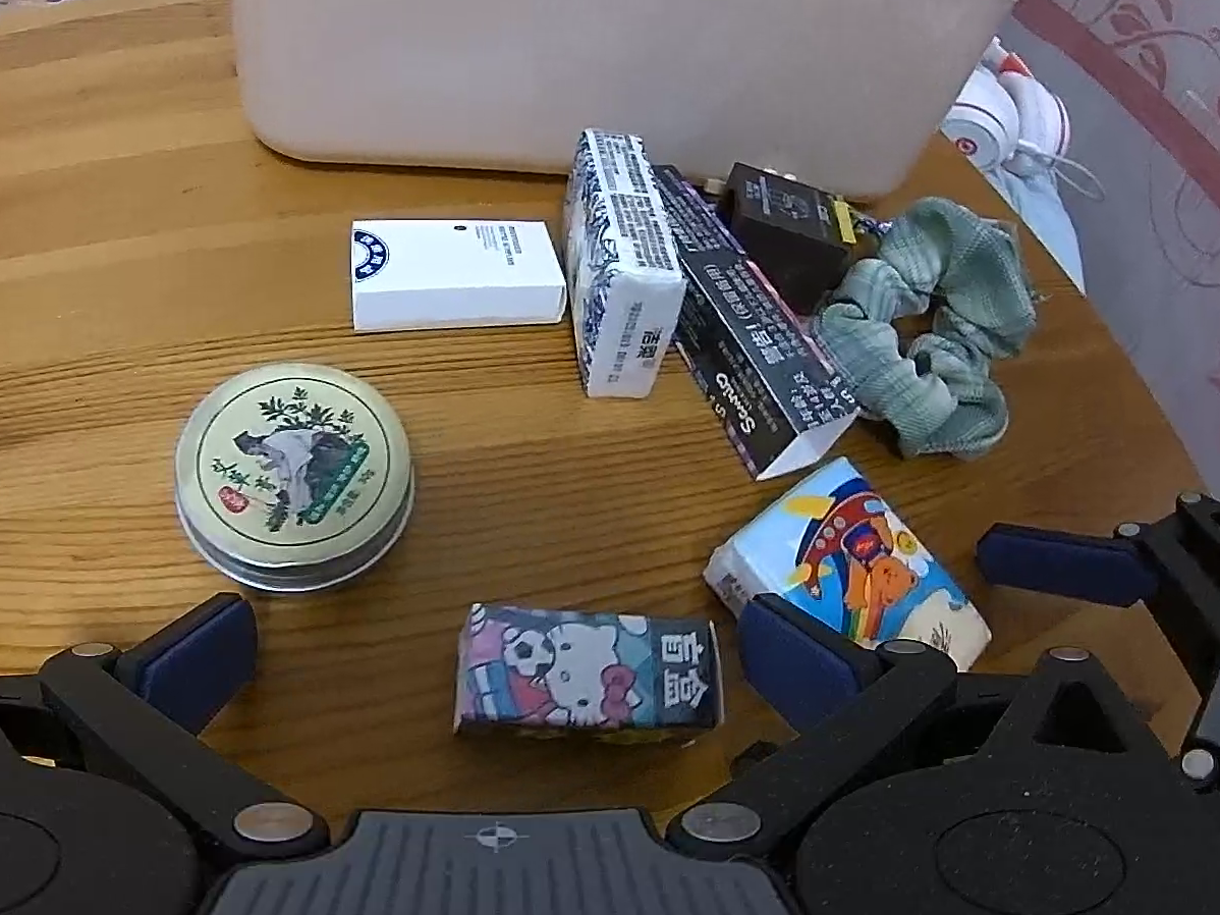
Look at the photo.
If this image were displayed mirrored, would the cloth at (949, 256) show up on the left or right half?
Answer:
Left.
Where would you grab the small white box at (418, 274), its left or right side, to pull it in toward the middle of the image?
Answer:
Right.
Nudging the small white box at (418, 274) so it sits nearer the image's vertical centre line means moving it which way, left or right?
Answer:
Right.
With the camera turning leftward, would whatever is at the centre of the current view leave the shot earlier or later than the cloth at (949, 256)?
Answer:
Later.
